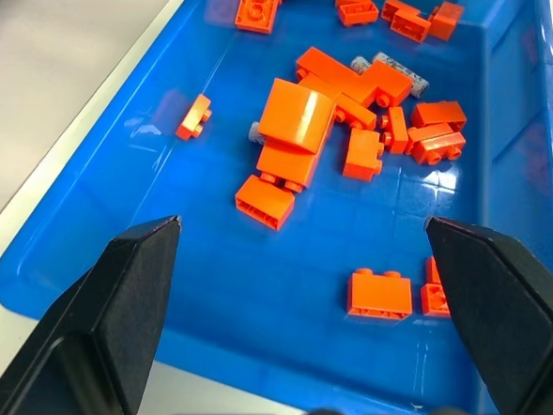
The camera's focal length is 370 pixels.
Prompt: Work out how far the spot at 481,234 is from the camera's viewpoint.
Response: Approximately 80 mm

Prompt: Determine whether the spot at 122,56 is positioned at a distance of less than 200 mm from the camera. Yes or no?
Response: No

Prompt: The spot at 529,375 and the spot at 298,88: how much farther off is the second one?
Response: Approximately 128 mm

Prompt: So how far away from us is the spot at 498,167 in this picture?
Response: Approximately 218 mm

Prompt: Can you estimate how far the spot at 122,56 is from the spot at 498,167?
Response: Approximately 277 mm

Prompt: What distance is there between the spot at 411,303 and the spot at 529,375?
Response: Approximately 132 mm

